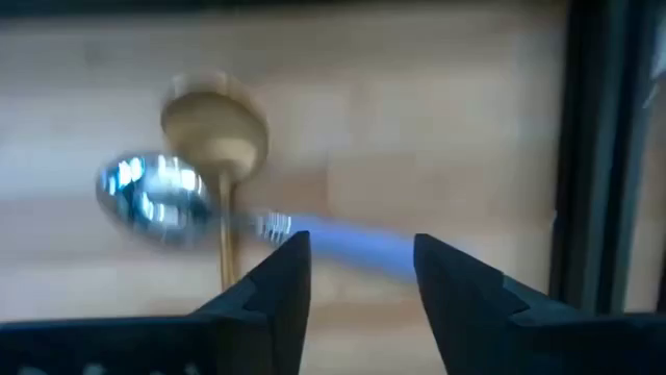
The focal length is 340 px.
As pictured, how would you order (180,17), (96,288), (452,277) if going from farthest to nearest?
(96,288) → (180,17) → (452,277)

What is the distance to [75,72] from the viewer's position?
0.438 feet

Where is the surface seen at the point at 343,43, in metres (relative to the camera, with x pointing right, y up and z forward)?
(0.002, 0.058, 0.135)

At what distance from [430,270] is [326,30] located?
100mm

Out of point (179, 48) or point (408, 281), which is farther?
point (408, 281)

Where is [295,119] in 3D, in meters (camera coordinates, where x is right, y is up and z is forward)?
(-0.019, 0.029, 0.141)

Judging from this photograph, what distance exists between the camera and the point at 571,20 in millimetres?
133

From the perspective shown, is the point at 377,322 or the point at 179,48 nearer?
the point at 179,48

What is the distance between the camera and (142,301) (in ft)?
0.504

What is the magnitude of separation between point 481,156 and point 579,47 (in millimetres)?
56

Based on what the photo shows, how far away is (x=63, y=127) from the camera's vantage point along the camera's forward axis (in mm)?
137

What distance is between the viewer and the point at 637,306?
163 mm

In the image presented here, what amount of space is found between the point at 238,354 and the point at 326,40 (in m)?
0.122

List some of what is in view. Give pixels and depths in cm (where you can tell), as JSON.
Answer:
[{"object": "lavender-handled spoon", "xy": [315, 234]}, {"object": "gold spoon", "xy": [214, 135], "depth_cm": 13.1}]

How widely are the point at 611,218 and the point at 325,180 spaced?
121mm

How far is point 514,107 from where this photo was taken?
14.3 centimetres

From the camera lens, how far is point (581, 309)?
148 mm

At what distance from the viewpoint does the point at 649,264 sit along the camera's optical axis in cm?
16.0
